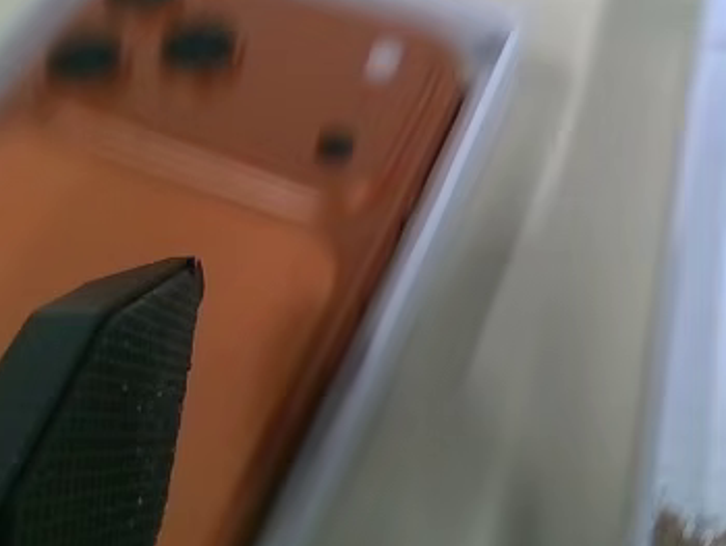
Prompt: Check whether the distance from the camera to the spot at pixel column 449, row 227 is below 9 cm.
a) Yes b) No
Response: b)

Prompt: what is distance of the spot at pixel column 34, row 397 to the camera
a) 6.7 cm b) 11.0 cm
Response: a)

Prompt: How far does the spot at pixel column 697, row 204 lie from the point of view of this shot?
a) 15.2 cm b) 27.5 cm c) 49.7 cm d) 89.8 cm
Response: a)

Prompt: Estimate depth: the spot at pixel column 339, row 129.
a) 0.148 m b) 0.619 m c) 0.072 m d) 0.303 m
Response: a)

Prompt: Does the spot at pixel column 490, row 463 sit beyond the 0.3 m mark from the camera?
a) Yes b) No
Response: b)

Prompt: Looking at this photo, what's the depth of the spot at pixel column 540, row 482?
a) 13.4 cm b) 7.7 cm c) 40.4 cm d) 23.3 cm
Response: a)

